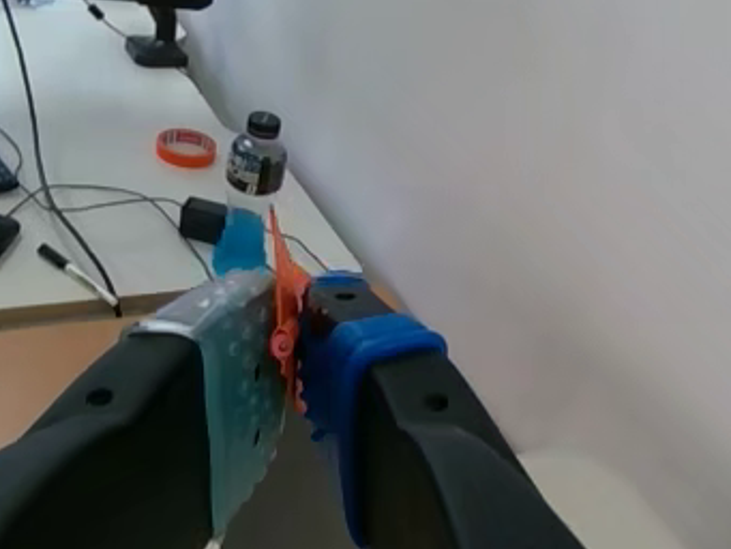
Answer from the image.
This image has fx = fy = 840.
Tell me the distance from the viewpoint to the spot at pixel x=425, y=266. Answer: About 107.5 cm.
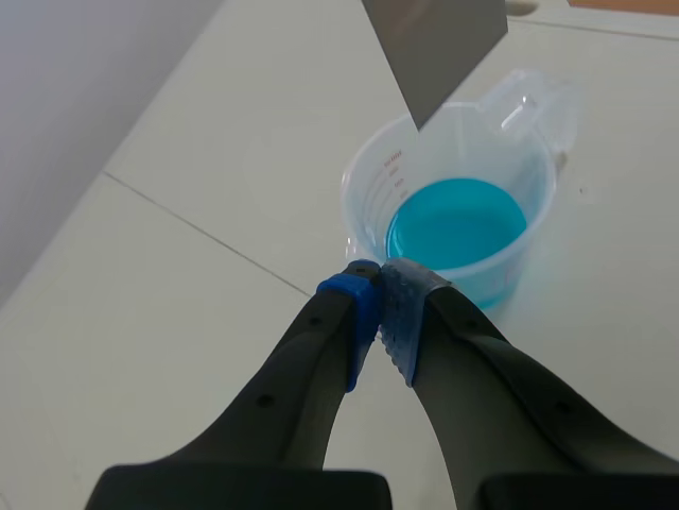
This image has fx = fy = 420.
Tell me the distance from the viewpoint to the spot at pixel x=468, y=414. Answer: About 7.7 cm.
